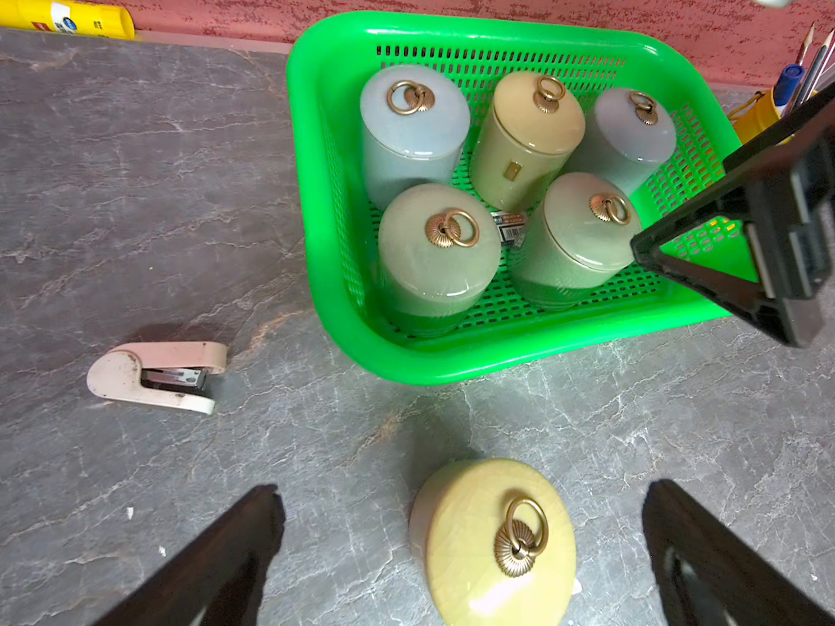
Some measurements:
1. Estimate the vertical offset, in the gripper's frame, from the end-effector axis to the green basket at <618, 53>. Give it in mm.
111 mm up
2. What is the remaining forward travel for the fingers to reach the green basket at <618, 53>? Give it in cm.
35.9 cm
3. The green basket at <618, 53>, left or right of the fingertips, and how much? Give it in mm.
152 mm right
